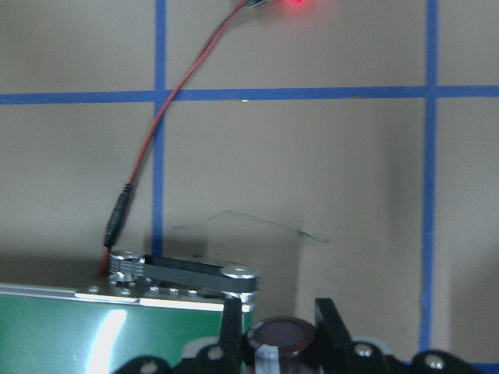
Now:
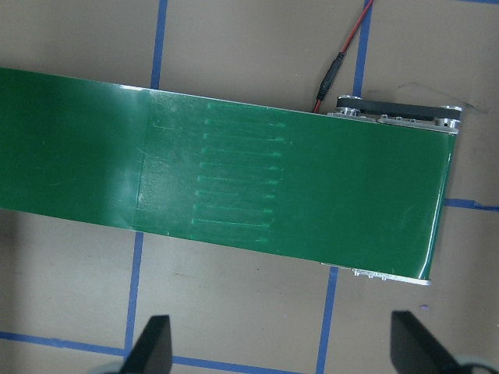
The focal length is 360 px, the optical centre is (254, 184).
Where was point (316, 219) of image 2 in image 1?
out of view
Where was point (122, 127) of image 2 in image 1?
out of view
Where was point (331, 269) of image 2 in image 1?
out of view
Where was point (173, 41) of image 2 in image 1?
out of view
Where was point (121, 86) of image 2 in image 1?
out of view
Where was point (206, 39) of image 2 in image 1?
out of view
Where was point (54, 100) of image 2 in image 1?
out of view
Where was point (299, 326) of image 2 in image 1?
out of view
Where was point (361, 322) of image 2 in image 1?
out of view
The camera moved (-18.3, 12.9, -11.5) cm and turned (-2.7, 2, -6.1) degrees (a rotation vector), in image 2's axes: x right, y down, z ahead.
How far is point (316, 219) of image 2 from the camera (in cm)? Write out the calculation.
Same point in image 1: out of view, so can't triangulate
Depth: about 37.3 cm
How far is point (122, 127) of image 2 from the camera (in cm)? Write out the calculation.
Same point in image 1: out of view, so can't triangulate
Depth: about 37.7 cm
